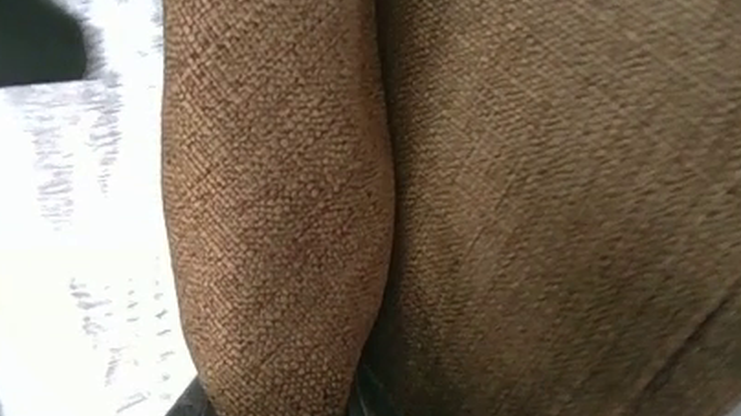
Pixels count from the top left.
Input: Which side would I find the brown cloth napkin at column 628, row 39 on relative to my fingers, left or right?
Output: right
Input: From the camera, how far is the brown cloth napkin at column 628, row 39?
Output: 9.7 centimetres
